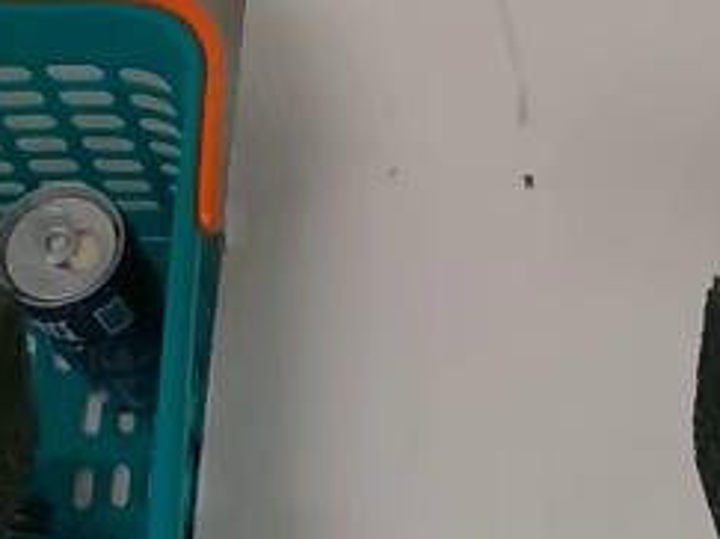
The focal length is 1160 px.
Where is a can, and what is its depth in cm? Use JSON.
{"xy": [69, 256], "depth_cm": 47.2}
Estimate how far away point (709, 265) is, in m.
0.475
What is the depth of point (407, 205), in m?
0.491
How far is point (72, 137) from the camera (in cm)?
57.6
